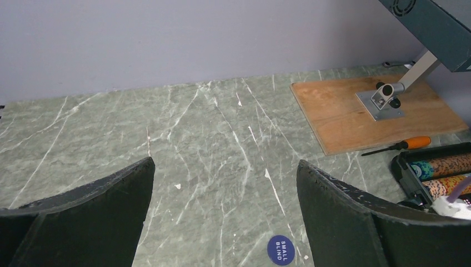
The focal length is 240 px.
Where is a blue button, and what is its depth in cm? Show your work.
Pixel: (280, 247)
Edge pixels: (267, 250), (294, 250)
Size in the image = 294 - 267 = 27 px
True size ≈ 4.8 cm
Distance from the camera = focal length * true size / size in the image = 240 * 4.8 / 27 = 42.7 cm
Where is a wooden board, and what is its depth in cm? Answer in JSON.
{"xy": [347, 130], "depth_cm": 57.4}
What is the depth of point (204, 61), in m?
0.57
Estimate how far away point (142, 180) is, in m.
0.13
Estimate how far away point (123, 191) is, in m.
0.11
